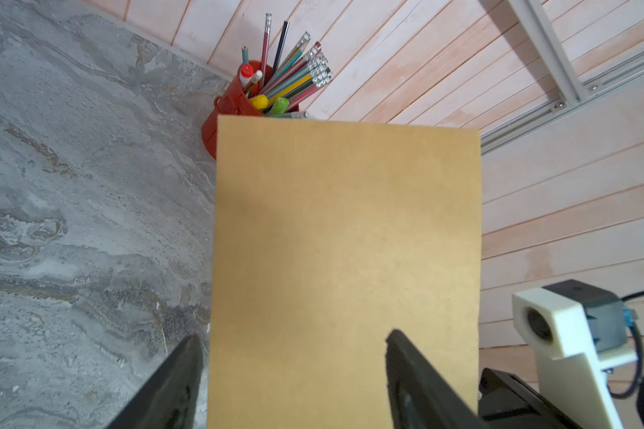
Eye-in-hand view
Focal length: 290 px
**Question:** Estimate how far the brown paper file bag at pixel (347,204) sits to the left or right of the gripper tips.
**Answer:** right 1.3 in

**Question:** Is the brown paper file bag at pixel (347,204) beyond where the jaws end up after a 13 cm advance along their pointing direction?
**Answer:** no

